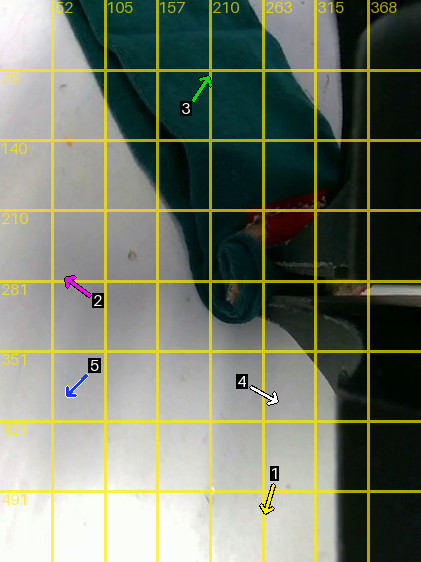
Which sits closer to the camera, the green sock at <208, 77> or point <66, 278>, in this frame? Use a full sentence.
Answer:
Between the green sock at <208, 77> and point <66, 278>, the lens is nearest to point <66, 278>.
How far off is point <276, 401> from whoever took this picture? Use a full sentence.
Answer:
From where the picture was taken, point <276, 401> is about 148 millimeters away.
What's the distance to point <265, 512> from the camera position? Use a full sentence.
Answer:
Point <265, 512> sits 136 millimeters from the camera.
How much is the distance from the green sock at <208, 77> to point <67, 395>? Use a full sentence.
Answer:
The distance of the green sock at <208, 77> from point <67, 395> is about 123 millimeters.
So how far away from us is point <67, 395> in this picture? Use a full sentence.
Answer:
Relative to the camera, point <67, 395> sits at a depth of 121 millimeters.
